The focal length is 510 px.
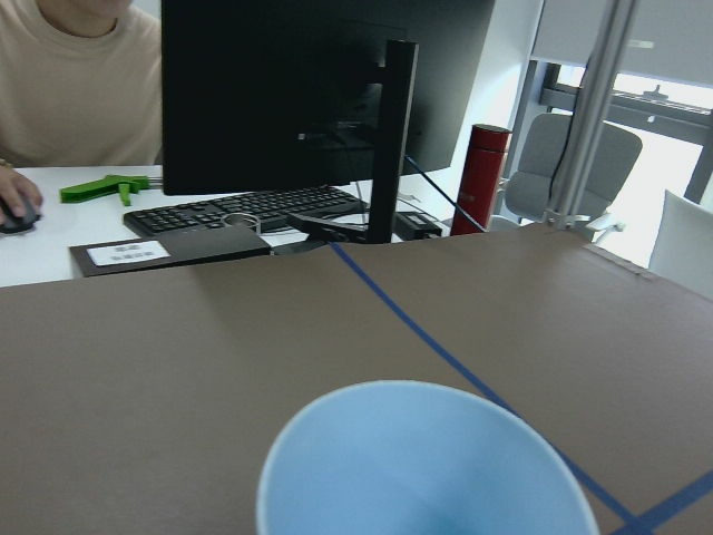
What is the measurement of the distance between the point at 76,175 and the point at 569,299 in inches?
36.53

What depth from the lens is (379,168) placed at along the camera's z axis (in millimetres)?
683

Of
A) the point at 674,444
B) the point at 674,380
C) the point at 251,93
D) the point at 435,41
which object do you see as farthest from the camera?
the point at 435,41

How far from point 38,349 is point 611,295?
0.577m

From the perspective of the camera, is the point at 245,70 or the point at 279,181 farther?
the point at 279,181

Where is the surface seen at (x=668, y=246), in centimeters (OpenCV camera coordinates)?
(90.1, -5.4, 148.0)

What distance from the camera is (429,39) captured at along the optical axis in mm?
741

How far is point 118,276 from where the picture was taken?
1.606ft

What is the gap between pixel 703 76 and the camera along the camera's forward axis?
1691mm

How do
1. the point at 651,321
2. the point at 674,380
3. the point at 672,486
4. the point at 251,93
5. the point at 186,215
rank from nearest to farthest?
the point at 672,486
the point at 674,380
the point at 651,321
the point at 251,93
the point at 186,215

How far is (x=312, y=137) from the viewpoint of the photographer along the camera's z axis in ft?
2.250

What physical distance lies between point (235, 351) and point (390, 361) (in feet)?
0.413

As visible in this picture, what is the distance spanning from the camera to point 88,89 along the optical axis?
1.036 meters

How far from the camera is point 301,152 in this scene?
0.686m

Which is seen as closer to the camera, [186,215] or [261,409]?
[261,409]

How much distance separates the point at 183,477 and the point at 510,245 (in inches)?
20.81

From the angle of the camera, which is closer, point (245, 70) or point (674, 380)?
point (674, 380)

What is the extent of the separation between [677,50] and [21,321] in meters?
2.050

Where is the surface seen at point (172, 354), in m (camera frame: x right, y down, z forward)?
(-0.142, 0.069, 0.396)

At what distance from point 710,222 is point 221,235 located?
125.0 cm

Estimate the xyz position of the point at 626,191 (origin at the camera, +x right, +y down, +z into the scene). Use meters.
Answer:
(1.038, -0.287, 1.975)

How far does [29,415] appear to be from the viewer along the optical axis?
1.061 ft

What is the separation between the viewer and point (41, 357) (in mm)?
374
